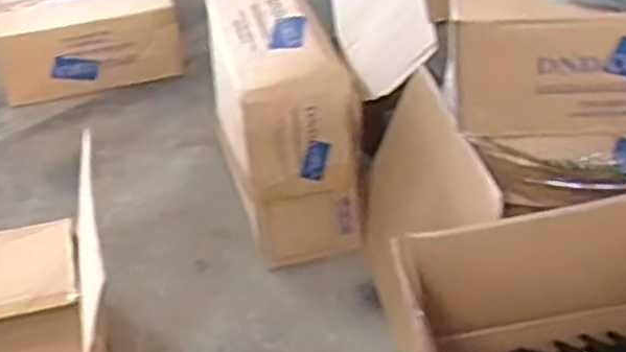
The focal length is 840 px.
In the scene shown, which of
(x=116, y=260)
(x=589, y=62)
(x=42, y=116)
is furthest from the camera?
(x=42, y=116)

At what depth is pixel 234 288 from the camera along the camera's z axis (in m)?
1.147

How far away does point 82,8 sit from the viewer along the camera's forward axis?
5.083 ft

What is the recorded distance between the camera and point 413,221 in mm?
1073

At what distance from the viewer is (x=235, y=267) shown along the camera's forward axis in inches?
46.48

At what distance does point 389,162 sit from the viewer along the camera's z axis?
1155 millimetres

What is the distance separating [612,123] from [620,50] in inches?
3.77

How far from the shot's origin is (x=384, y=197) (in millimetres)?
1162

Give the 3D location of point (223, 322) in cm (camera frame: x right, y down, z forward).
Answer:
(-11.8, 19.1, 109.8)

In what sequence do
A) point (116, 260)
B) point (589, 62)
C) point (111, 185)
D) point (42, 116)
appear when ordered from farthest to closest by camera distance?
point (42, 116)
point (111, 185)
point (116, 260)
point (589, 62)

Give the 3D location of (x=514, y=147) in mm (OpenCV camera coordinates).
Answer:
(231, -32, 959)

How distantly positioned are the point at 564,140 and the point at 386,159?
0.954 ft

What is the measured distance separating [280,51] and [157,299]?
0.367 m

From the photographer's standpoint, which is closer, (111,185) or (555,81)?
(555,81)

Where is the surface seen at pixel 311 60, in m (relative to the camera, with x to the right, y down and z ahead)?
(-0.001, -0.142, 1.025)

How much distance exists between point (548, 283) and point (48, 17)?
107.5cm

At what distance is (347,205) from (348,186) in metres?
0.031

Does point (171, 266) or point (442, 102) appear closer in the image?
point (442, 102)

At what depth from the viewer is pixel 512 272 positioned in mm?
885

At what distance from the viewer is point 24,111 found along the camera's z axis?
1.516 meters

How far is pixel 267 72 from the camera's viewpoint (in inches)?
39.99

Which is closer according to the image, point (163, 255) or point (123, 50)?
point (163, 255)

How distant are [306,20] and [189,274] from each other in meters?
0.383
